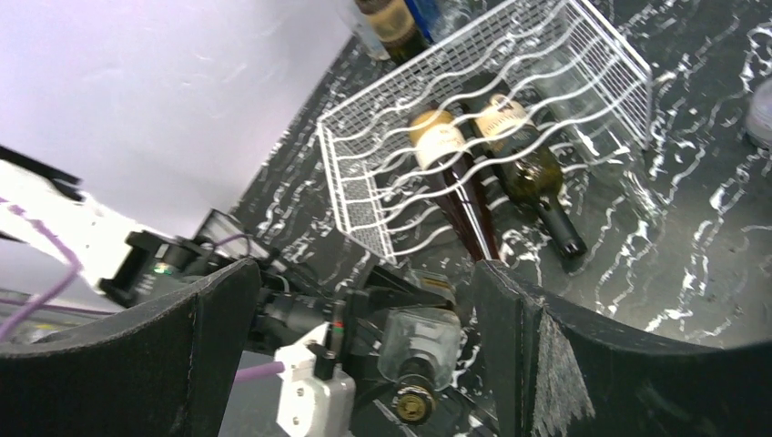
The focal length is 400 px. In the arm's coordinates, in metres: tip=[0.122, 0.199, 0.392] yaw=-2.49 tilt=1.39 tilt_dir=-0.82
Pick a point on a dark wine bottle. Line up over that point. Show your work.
Dark wine bottle: at (529, 177)
Going straight down, the gripper lands at: (544, 375)
Error right in the image ≈ 0.036 m, after correcting for the viewing angle (in raw pixels, the point is left of the landing spot)
Error up in the image ≈ 0.218 m
Image right, in the arm's axes = (cos(yaw), sin(yaw)) = (cos(-2.49), sin(-2.49)) = (-0.795, -0.606)
Image up, in the arm's axes = (-sin(yaw), cos(yaw)) = (0.606, -0.795)
Move = error right × image right + error up × image up = 0.036 × (-0.795, -0.606) + 0.218 × (0.606, -0.795) = (0.103, -0.195) m
Target = tip + move = (0.122, 0.199) + (0.103, -0.195) = (0.225, 0.004) m
Length of the move = √(0.103² + (-0.195)²) = 0.221 m
Lined up before moving (within 0.02 m)? 0.221 ≥ 0.02, so no
